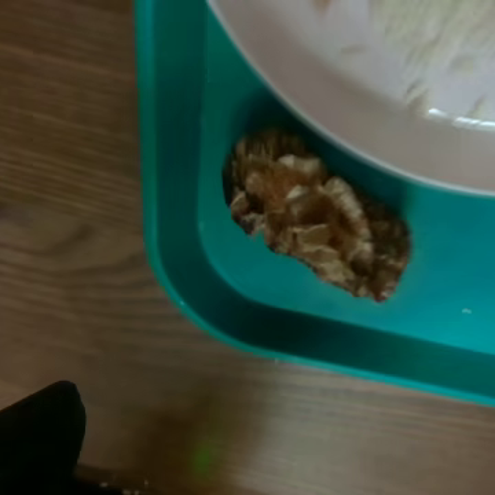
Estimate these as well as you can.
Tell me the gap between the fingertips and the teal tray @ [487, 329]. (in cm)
11.2
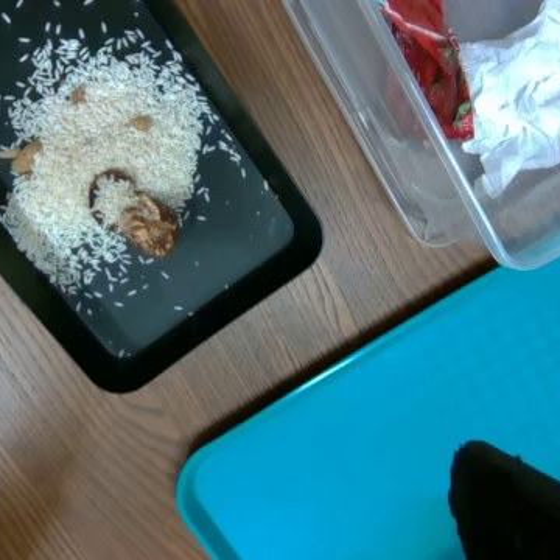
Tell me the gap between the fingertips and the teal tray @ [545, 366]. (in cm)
41.2
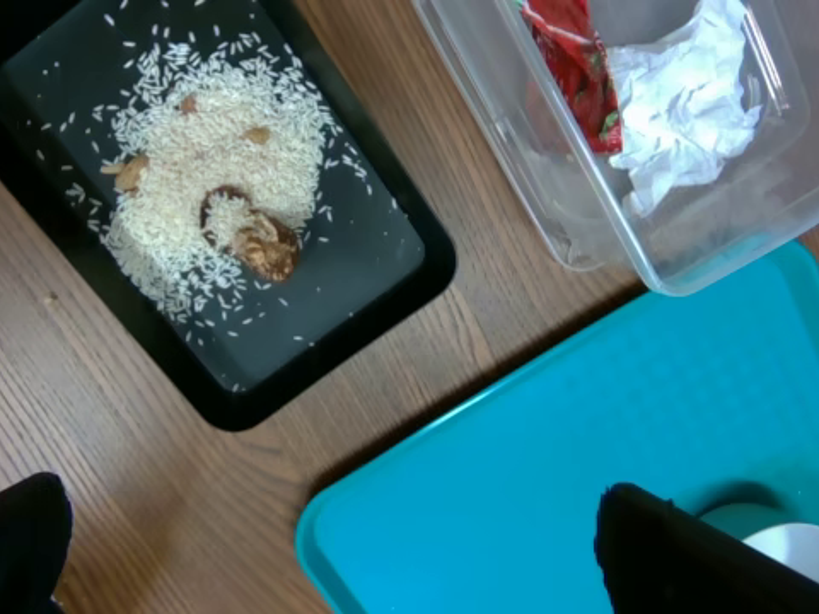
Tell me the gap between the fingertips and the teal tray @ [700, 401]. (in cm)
41.2
